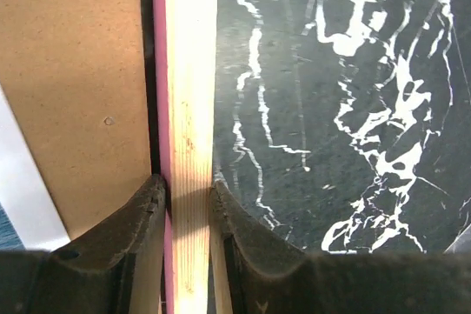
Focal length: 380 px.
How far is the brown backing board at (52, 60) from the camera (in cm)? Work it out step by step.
Actual size ~ 4.7 cm
Endpoints: (1, 84), (140, 21)
Size in pixels = sqrt((140 - 1)**2 + (84 - 21)**2) = 153 px
Distance = focal length * actual size / size in pixels = 380 * 4.7 / 153 = 11.7 cm
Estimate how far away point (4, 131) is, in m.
0.122
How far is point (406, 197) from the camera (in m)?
0.207
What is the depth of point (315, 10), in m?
0.140
